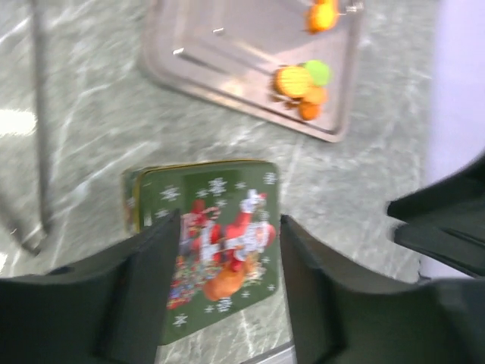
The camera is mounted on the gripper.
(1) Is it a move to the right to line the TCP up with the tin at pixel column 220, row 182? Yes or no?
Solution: No.
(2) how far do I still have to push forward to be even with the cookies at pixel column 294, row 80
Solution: 0.293 m.
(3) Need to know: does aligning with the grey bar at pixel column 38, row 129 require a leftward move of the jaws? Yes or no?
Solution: Yes.
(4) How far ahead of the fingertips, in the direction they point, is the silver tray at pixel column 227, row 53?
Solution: 0.283 m.
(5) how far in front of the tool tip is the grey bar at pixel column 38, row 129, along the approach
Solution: 0.127 m.
